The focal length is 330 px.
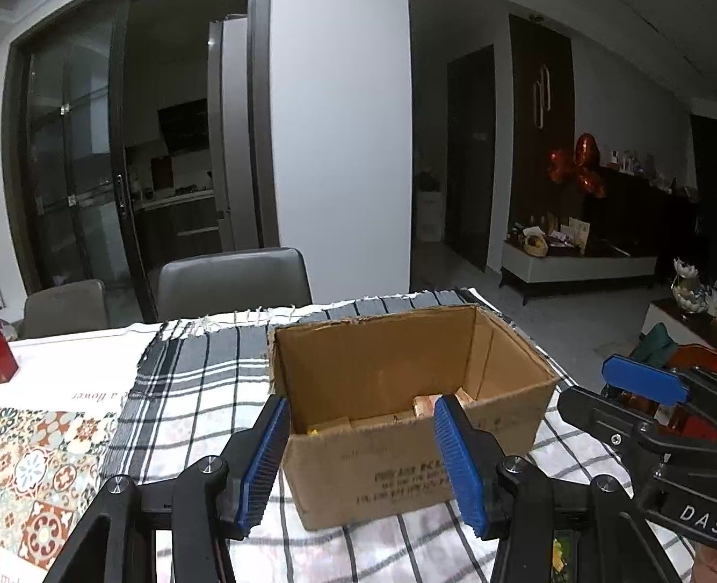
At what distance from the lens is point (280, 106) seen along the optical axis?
3.816 ft

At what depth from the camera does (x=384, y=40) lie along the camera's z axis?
1.10 m

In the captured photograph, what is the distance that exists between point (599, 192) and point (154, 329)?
2816 mm

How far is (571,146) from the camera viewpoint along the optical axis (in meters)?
2.13

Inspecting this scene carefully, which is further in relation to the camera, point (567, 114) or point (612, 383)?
point (567, 114)

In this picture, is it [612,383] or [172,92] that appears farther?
[172,92]

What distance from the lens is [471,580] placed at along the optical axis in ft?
0.64

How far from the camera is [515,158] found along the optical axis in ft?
7.12

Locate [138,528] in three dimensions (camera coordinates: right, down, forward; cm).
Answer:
(-5.6, 5.8, 5.3)

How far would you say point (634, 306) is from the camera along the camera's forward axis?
2181 mm

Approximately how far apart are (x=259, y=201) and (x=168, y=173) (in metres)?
2.68

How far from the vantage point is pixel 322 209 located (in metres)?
1.38

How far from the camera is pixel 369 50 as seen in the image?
111.8 centimetres

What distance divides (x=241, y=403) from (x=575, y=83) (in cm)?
317.5

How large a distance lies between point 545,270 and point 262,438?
97.00 inches

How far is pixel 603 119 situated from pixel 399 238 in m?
2.52

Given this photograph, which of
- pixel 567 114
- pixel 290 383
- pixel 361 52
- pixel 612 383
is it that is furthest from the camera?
pixel 567 114

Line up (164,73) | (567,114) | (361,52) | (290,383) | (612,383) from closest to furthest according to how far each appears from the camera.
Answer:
(612,383)
(290,383)
(361,52)
(567,114)
(164,73)

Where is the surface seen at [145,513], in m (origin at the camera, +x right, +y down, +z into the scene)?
(-0.056, 0.056, 0.057)

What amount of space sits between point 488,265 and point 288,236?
2.02 meters

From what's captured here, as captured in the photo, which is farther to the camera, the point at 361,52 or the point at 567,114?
the point at 567,114

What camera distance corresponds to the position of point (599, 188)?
198.0 cm

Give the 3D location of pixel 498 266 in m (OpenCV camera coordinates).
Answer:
(1.179, -0.227, 2.609)
